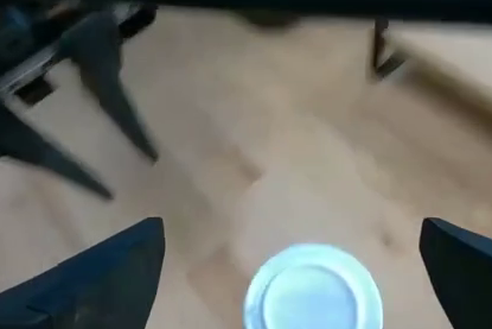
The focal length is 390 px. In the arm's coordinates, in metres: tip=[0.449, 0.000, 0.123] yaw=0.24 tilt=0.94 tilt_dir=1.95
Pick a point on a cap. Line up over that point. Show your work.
Cap: pixel (313, 310)
Going straight down, the gripper lands at: (301, 264)
Error right in the picture ≈ 0.003 m
Error up in the picture ≈ -0.015 m
Picture right, in the arm's axes = (cos(yaw), sin(yaw)) = (cos(0.24), sin(0.24)) = (0.971, 0.238)
Picture up, in the arm's axes = (-sin(yaw), cos(yaw)) = (-0.238, 0.971)
Move = error right × picture right + error up × picture up = 0.003 × (0.971, 0.238) + (-0.015) × (-0.238, 0.971) = (0.006, -0.014) m
Target = tip + move = (0.449, 0.000) + (0.006, -0.014) = (0.455, -0.014) m
Length of the move = √(0.006² + (-0.014)²) = 0.015 m
Lined up already (within 0.02 m)? 0.015 < 0.02, so yes
